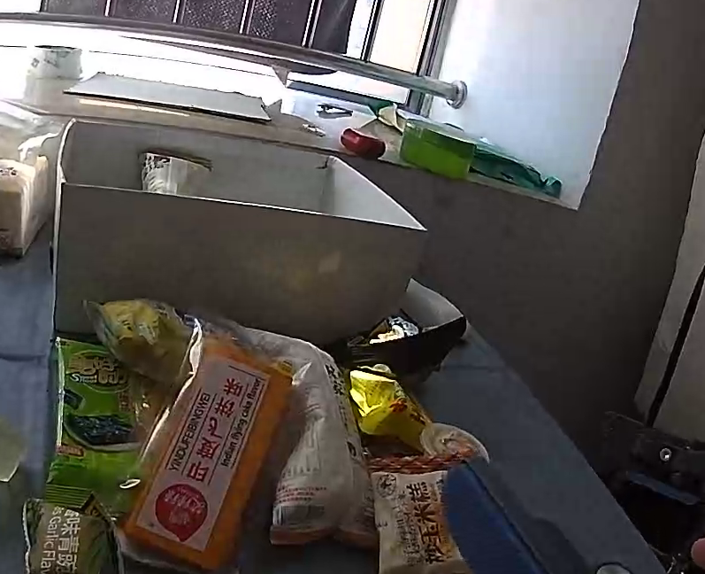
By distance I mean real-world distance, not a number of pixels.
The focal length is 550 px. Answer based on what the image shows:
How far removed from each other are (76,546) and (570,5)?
39.90 inches

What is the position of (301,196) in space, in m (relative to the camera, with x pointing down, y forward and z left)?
(-0.099, 0.591, 0.055)

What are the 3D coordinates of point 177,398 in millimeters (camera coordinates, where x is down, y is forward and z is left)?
(62, 286, 96)

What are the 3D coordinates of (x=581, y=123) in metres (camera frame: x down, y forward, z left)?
(-0.265, 0.822, -0.392)

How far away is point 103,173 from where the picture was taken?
1.628 ft

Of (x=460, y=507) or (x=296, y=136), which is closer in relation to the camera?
(x=460, y=507)

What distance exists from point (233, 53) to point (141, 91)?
1.048ft

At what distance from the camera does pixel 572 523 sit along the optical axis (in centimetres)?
35.0

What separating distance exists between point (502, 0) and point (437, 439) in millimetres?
983

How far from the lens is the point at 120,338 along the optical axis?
0.907ft

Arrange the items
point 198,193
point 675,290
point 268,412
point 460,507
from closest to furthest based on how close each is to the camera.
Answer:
point 460,507 < point 268,412 < point 198,193 < point 675,290

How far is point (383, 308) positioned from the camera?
45.7 cm

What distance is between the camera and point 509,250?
0.801 m

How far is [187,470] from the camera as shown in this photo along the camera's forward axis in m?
0.250

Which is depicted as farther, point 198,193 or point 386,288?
point 198,193

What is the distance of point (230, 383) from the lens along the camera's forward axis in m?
0.290

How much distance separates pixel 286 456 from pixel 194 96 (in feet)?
1.954

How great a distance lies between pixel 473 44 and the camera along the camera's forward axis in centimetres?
107.6

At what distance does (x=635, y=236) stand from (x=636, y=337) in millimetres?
255

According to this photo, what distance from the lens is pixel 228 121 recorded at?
626 mm

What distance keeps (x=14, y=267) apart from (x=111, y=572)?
0.329 metres

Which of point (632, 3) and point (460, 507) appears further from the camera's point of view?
point (632, 3)

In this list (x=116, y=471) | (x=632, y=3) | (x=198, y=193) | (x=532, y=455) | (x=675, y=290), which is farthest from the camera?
(x=675, y=290)
